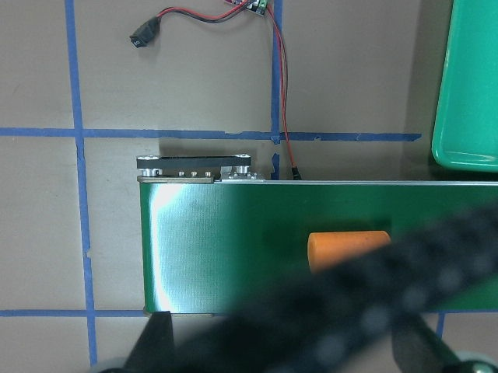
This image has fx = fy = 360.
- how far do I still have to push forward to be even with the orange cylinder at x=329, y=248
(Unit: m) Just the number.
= 0.214
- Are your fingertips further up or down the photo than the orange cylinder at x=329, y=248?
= down
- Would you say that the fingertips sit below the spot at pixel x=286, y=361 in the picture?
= no
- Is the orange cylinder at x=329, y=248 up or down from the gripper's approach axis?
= down
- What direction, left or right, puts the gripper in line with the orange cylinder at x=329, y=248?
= right
